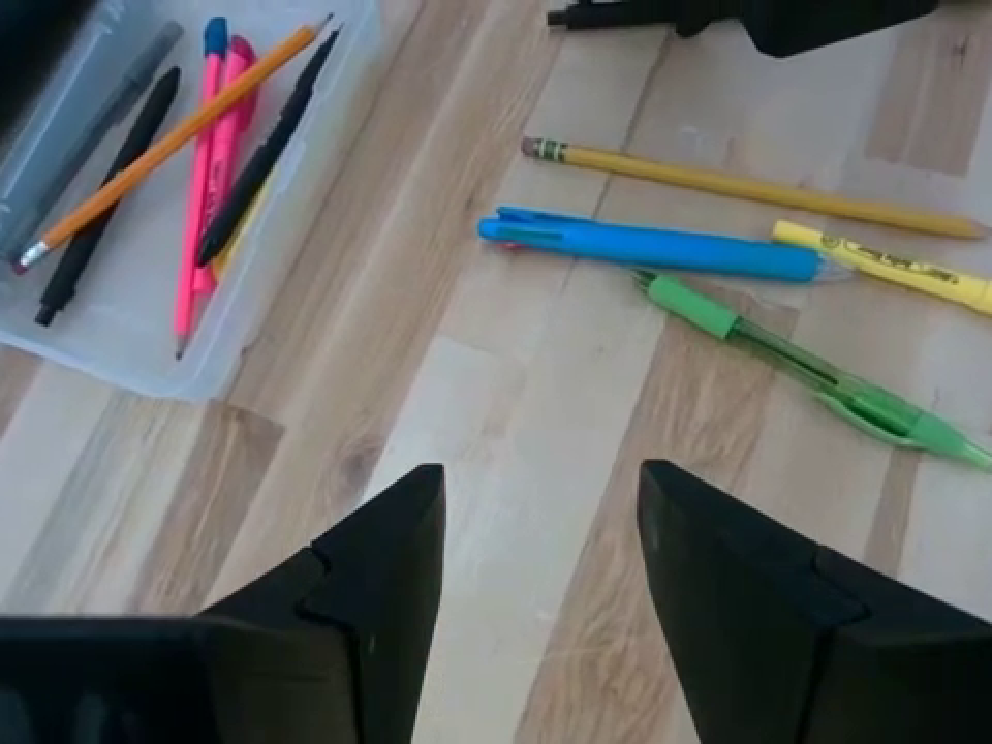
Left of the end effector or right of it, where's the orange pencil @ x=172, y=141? Left.
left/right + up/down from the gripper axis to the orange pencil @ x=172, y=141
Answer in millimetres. 157 millimetres left and 53 millimetres up.
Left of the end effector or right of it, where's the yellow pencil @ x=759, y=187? Right.
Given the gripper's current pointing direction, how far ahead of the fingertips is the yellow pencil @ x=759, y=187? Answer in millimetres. Roughly 185 millimetres.
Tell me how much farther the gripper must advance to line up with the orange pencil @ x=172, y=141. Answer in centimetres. Roughly 23.4 centimetres.
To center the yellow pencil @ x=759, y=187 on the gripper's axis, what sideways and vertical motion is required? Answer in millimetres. 101 millimetres right and 36 millimetres up.
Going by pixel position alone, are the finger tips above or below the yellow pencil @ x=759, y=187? Below.
